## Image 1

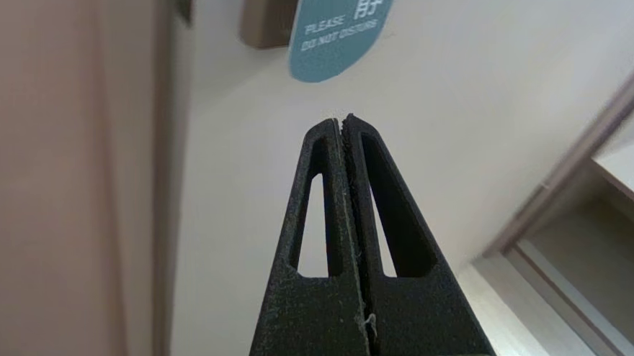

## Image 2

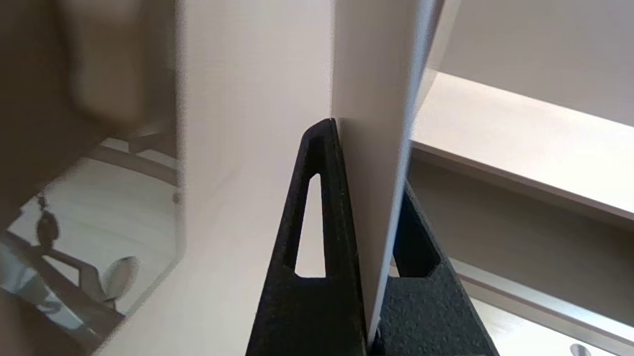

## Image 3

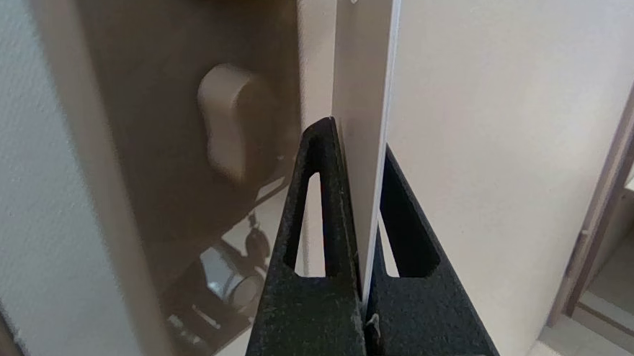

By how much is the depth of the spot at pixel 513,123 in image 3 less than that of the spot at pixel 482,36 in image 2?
861 millimeters
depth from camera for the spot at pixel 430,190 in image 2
1442 millimeters
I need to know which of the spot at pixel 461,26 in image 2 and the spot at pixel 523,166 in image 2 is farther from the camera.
the spot at pixel 461,26 in image 2
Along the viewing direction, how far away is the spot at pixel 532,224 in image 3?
693 millimeters
